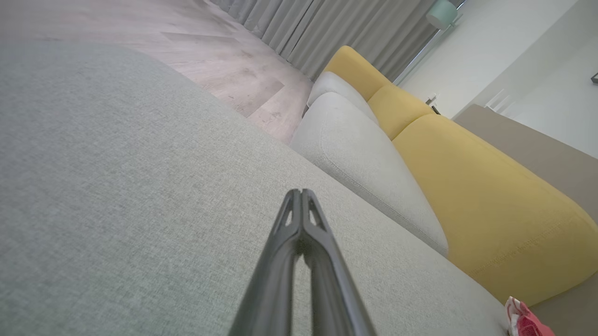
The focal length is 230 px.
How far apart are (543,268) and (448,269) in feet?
1.490

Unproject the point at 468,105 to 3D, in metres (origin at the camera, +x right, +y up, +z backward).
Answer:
(1.238, 0.530, -1.623)

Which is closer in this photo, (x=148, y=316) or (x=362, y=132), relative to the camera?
(x=148, y=316)

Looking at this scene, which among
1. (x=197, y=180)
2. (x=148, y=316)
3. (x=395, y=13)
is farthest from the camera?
(x=395, y=13)

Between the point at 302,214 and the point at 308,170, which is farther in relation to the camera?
the point at 308,170

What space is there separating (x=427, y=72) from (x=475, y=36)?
527 millimetres

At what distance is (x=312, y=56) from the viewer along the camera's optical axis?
3.228 meters

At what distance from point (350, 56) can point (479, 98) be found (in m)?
1.411

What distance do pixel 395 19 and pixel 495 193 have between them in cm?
309.1

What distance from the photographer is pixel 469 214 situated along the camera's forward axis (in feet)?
2.579

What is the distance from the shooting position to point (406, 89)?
2721mm

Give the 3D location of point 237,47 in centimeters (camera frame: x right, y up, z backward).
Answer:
(-57.0, 121.2, -210.1)

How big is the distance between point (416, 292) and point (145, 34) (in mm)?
1591

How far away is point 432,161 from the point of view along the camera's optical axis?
1.126m

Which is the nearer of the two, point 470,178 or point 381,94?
point 470,178

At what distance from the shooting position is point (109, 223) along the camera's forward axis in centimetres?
13.8

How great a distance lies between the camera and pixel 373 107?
2.285 meters

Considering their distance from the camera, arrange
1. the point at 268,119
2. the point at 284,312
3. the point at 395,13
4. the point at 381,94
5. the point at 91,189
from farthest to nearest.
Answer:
the point at 395,13
the point at 381,94
the point at 268,119
the point at 91,189
the point at 284,312

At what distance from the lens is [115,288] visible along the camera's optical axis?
0.120 meters

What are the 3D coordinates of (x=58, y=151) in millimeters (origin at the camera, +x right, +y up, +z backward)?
(-165, 18, -149)

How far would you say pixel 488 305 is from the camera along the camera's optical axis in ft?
1.455

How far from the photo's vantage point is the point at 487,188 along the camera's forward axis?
2.606 feet

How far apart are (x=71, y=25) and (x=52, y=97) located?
1103 millimetres
